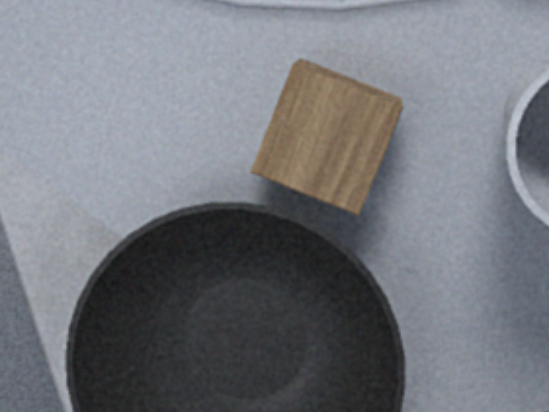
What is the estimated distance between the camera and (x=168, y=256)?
48.8 cm

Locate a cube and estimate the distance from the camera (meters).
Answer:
[327, 135], 0.440 meters

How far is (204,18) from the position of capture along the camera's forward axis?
483 mm

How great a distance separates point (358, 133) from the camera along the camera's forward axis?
0.44 meters

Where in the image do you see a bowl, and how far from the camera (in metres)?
(235, 368), 0.507 metres

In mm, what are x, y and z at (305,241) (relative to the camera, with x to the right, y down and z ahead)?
(13, 15, 474)

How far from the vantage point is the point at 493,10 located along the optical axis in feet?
1.54

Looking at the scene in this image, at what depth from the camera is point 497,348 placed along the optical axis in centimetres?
49.7

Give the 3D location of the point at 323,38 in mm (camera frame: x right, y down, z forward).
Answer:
(21, -74, 480)

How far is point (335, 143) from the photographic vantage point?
440 mm

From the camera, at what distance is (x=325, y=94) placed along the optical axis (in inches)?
17.19

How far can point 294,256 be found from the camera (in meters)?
0.49
